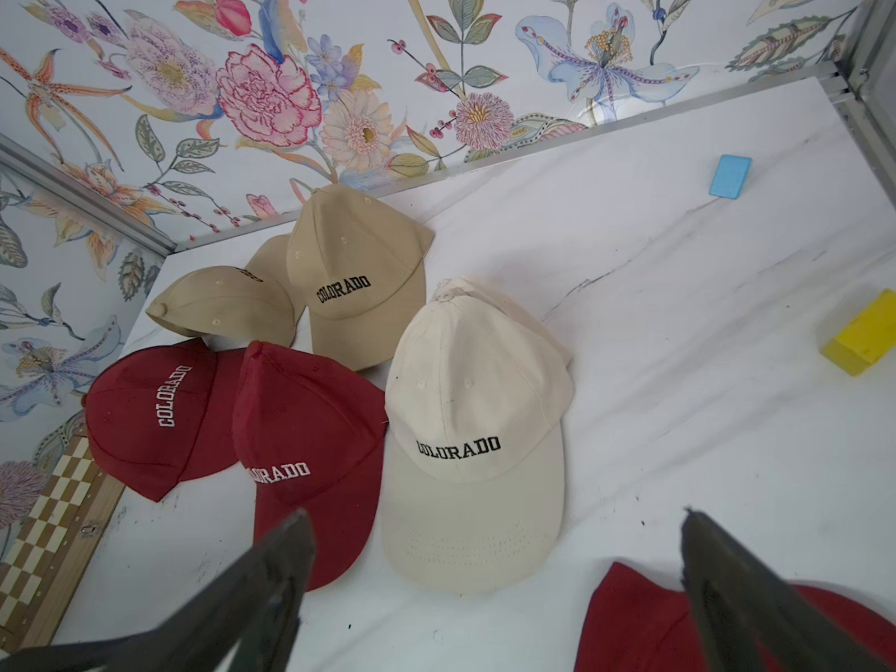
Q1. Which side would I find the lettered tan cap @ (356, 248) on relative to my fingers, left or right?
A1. left

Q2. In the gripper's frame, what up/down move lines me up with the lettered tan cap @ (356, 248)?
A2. down 0.044 m

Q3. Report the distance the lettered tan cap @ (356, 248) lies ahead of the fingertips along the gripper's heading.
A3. about 0.392 m

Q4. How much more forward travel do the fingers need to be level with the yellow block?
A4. about 0.205 m

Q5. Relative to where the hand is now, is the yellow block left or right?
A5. right

